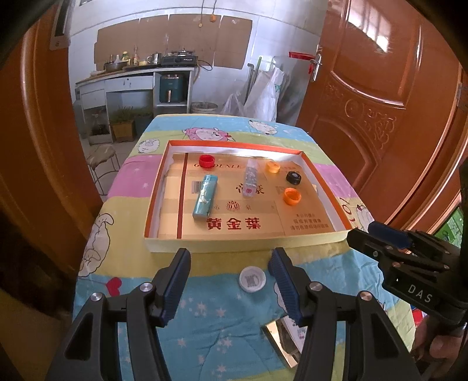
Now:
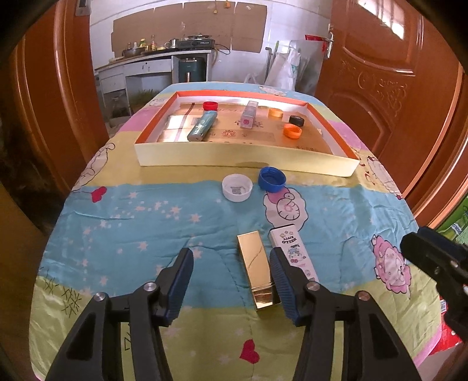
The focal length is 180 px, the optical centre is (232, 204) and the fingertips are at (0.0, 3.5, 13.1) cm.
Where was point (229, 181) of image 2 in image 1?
[243, 273]
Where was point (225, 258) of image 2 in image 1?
[251, 342]
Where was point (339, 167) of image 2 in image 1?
[334, 238]
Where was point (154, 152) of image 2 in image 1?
[166, 246]
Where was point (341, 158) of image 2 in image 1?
[336, 232]
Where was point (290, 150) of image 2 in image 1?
[296, 237]
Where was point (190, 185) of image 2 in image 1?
[209, 279]
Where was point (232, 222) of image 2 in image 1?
[253, 314]
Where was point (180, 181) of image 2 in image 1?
[198, 275]
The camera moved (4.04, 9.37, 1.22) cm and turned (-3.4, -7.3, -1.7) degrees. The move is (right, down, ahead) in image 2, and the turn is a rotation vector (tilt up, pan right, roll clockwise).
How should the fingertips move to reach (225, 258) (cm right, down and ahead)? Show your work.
In image 1: (251, 342)
Lens distortion: too large to triangulate
Depth by eye ~ 14.2 cm
Right of the camera = (x - centre x) * depth / focal length = (225 - 232) * 14.2 / 180 = -0.6 cm
Down from the camera = (y - centre y) * depth / focal length = (258 - 204) * 14.2 / 180 = 4.3 cm
Offset = (right, down, depth) - fingertips = (-0.6, 4.3, 14.2) - (0.0, 3.5, 13.1) = (-0.6, 0.8, 1.1) cm
Is that point where the fingertips would close? maybe
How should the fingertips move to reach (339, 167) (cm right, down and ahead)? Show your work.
In image 1: (334, 238)
Lens distortion: too large to triangulate
Depth by eye ~ 21.0 cm
Right of the camera ~ 14.5 cm
Down from the camera ~ -5.1 cm
Offset = (right, down, depth) - fingertips = (14.5, -5.1, 21.0) - (0.0, 3.5, 13.1) = (14.5, -8.6, 7.9) cm
Is that point where the fingertips would close? no
